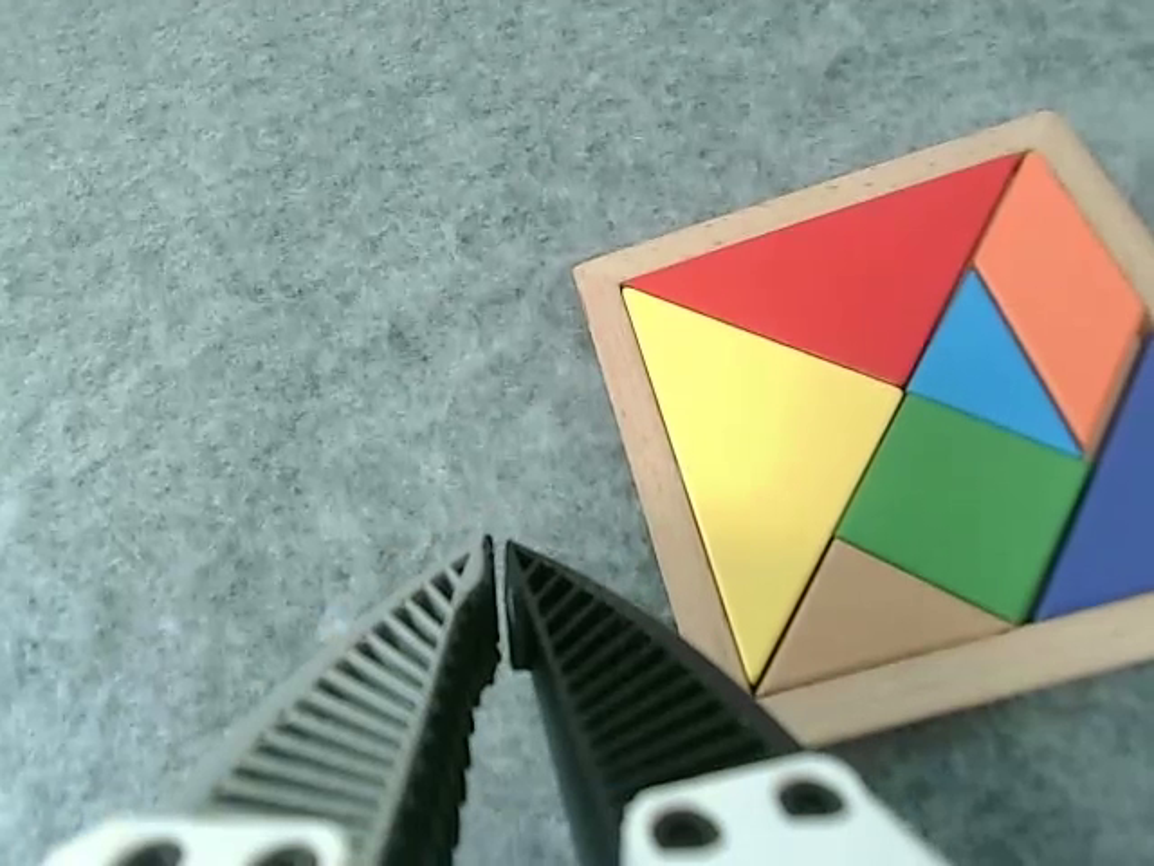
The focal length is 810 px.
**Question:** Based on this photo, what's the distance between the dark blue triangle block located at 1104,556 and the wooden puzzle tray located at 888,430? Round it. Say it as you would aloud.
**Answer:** Four centimetres.

